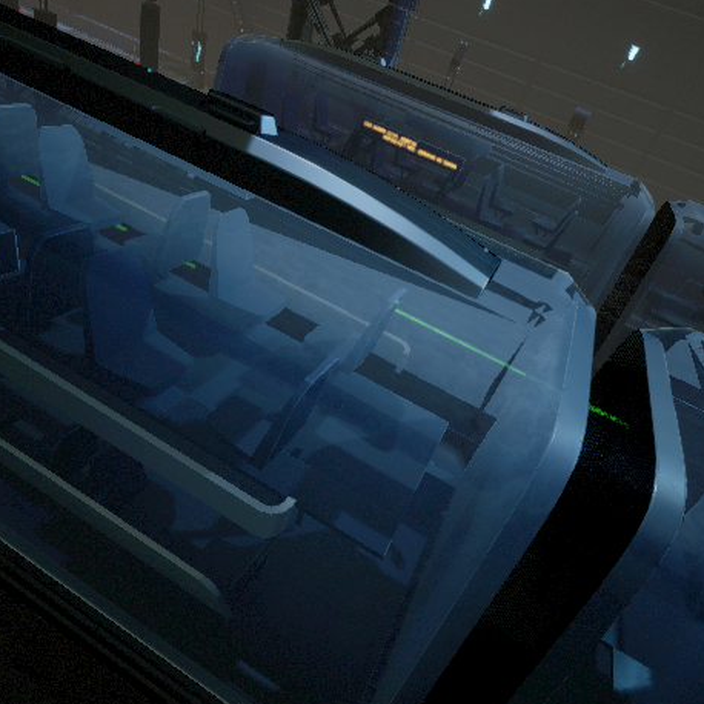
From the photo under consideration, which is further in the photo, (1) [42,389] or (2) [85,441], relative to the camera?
(2) [85,441]

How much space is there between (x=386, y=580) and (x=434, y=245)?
376cm

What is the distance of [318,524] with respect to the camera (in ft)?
17.5

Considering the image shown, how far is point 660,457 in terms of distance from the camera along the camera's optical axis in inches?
84.3

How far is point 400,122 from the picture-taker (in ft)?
82.0

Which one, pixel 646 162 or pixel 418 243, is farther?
pixel 646 162

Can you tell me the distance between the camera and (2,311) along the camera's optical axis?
12.9 feet

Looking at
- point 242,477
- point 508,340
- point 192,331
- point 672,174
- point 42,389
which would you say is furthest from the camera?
point 672,174

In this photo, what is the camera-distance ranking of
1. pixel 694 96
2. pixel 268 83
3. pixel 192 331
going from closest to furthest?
pixel 192 331 < pixel 268 83 < pixel 694 96

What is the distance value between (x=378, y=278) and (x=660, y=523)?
759 centimetres

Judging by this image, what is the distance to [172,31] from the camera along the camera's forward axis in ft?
93.3

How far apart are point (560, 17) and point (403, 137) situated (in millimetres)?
18043

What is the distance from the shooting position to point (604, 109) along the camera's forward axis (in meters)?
20.8

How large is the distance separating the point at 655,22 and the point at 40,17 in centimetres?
2272

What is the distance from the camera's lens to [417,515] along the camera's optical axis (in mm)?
5644

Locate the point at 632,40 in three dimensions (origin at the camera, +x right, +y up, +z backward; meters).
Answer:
(11.67, 12.94, -19.33)

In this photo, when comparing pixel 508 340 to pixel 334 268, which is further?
pixel 334 268

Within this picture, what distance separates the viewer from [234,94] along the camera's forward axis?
9609mm

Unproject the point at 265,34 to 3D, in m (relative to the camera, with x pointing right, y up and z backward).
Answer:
(-4.58, 16.96, -25.89)

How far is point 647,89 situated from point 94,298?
24414 mm

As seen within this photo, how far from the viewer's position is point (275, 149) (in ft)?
9.11

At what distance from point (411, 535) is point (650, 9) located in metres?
23.3

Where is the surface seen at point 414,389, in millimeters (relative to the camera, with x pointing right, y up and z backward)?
(1475, -861, -11415)
